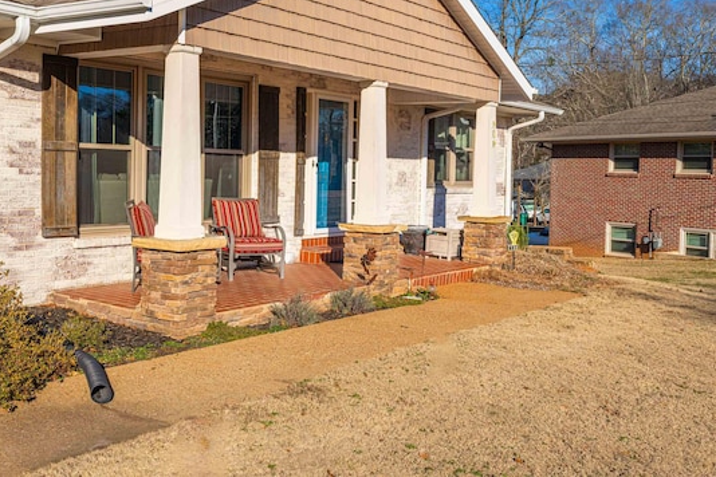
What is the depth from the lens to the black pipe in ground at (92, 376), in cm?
509.0
